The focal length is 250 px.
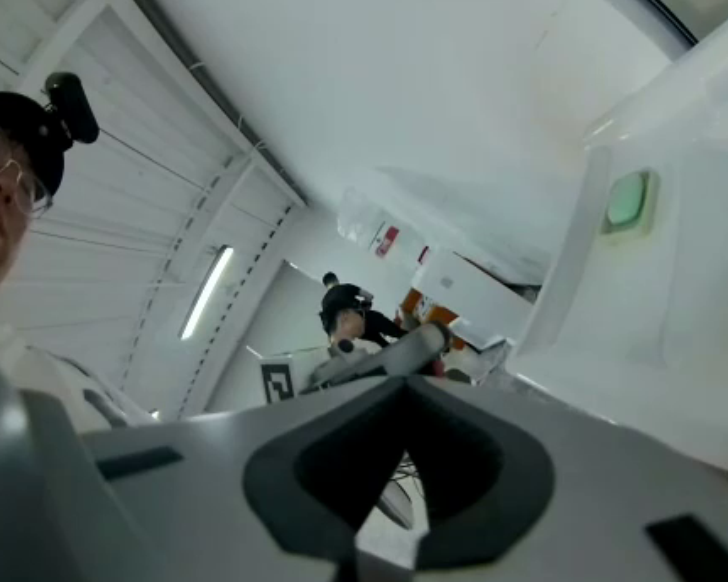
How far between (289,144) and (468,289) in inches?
68.89

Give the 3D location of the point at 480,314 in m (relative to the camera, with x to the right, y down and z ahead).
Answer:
(0.621, 0.140, 1.292)

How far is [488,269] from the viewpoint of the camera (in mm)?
1839

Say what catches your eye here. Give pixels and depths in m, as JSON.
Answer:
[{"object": "dish", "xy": [627, 201], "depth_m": 0.230}]

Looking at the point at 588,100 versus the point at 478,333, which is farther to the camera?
the point at 478,333

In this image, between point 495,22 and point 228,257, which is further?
point 228,257

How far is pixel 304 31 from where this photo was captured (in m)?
0.55

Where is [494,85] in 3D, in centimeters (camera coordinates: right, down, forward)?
(27.9, -45.3, 40.6)

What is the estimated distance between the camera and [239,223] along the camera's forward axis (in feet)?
10.48

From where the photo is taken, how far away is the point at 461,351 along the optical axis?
2088 millimetres

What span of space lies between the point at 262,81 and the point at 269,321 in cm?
400.0

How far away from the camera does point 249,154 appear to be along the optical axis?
2173mm

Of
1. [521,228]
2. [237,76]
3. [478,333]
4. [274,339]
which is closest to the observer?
[521,228]

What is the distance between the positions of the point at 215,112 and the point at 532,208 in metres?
2.15

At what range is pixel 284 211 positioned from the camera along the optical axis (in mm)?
4093

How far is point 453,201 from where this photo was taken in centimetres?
112.3

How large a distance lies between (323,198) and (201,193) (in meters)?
1.43

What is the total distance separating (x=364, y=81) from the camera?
0.66 metres
